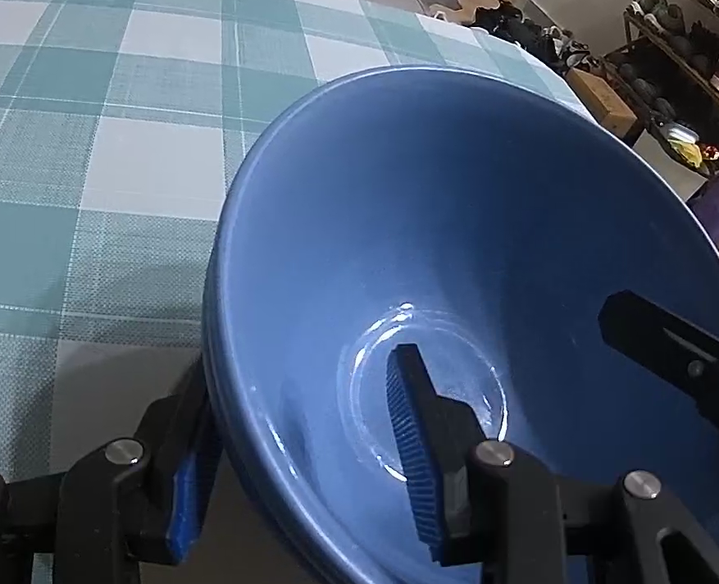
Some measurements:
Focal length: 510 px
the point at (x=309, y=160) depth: 14 cm.
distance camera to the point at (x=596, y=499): 8 cm.
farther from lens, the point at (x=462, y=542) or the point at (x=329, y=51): The point at (x=329, y=51).
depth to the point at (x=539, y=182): 20 cm.
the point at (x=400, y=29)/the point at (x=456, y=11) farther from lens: The point at (x=456, y=11).
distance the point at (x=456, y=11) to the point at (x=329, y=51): 228 cm.
